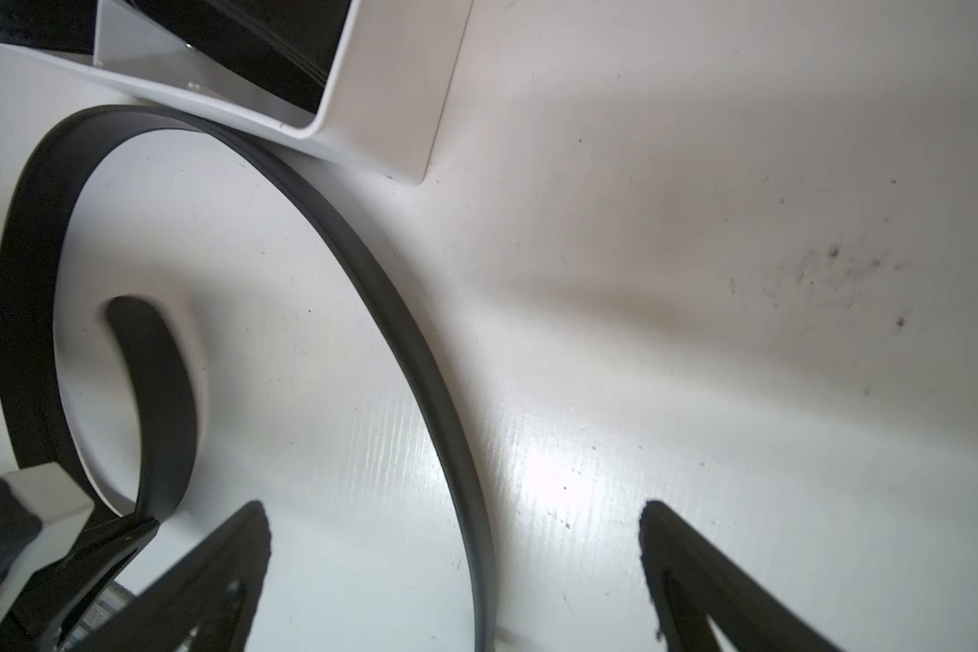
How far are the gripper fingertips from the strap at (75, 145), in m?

0.350

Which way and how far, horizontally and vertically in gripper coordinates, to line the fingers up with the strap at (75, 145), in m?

left 0.264, up 0.068

